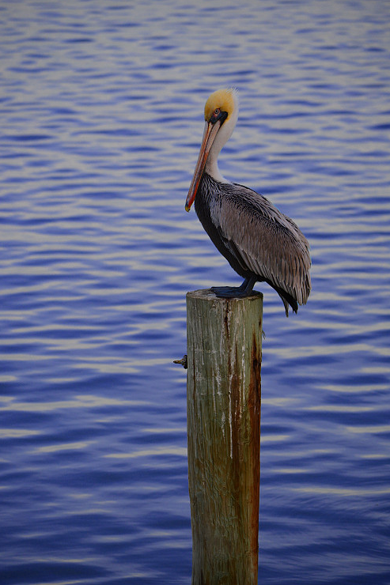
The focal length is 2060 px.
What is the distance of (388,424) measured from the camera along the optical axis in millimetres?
13334

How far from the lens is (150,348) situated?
51.4 ft

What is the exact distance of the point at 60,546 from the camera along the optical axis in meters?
10.8

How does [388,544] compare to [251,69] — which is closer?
[388,544]

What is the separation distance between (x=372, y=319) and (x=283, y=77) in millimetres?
21717

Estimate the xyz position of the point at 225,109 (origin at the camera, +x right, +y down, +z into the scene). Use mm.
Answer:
(144, -879, 9873)

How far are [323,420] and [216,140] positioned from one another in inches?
156

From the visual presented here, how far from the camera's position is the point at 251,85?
36.0m

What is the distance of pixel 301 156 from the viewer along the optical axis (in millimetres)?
27779

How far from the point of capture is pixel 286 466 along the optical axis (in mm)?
12317

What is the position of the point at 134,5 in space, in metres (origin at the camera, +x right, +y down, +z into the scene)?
(-1.55, -7.31, 52.26)

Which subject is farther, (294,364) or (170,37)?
(170,37)

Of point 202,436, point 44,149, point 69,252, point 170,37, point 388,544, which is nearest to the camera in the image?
point 202,436

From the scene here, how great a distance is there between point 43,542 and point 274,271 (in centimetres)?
237

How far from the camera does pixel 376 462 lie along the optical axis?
12.5m

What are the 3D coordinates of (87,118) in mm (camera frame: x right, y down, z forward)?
(-1739, -2820, 33238)

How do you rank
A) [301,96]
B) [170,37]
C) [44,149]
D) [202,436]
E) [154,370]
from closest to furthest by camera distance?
[202,436], [154,370], [44,149], [301,96], [170,37]

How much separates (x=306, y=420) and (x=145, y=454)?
1.38 meters

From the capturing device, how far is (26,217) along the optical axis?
23149 mm

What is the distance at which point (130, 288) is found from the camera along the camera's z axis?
18561 mm

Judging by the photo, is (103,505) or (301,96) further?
(301,96)

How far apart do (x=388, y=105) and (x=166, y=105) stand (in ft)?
13.2

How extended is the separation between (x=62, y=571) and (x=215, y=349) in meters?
2.88
